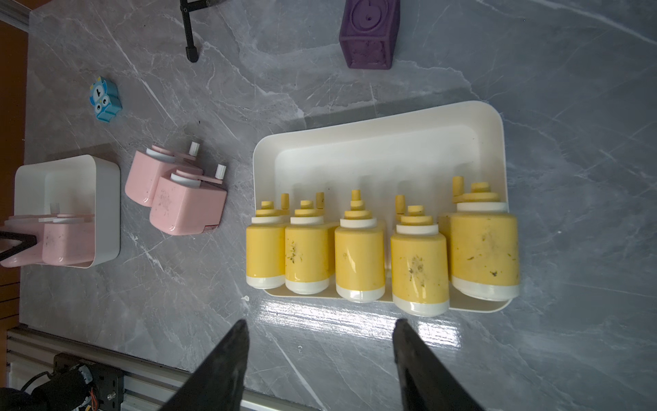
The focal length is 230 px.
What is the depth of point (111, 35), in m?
0.46
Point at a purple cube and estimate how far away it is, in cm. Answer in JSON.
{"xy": [370, 19], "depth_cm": 24.2}
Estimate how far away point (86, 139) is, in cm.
47.7
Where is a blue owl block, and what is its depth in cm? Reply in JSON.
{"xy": [103, 91], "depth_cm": 43.5}
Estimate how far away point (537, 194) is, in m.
0.23
